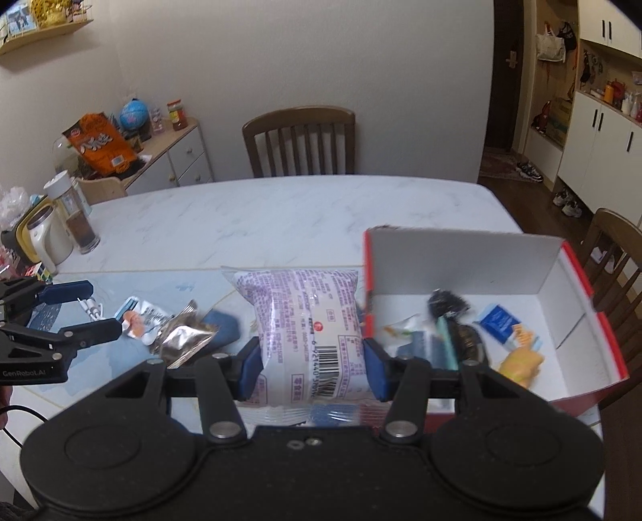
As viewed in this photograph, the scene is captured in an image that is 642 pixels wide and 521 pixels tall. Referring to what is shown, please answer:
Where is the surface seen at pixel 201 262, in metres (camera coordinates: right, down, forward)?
(-0.196, -0.020, 0.488)

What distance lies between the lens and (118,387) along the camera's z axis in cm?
6.7

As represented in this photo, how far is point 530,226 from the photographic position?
1.67 metres

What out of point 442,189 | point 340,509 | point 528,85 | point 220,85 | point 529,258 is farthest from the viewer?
point 528,85

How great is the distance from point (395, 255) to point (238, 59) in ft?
3.65

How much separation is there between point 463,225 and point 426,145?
0.85 meters

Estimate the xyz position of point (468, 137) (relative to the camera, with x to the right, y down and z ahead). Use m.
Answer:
(0.682, -0.610, 1.108)

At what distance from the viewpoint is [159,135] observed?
1111mm

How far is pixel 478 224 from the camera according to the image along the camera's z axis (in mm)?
498

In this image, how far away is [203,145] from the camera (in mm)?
1223

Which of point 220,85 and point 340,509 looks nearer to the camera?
point 340,509

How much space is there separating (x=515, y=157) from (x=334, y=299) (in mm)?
3221

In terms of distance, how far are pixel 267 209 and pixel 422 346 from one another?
1.386ft

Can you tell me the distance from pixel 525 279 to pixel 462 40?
107.6 centimetres

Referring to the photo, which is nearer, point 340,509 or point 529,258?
point 340,509

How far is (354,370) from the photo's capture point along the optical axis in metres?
0.13

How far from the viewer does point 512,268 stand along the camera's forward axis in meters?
0.34

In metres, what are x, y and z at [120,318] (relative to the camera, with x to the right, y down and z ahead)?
(-0.298, 0.068, 0.382)

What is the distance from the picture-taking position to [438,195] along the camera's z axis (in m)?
0.57

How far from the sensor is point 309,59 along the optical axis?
0.95m

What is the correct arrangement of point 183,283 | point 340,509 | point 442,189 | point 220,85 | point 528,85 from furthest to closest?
point 528,85, point 220,85, point 442,189, point 183,283, point 340,509

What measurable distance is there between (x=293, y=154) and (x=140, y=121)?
2.372 feet

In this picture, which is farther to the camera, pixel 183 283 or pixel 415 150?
pixel 415 150
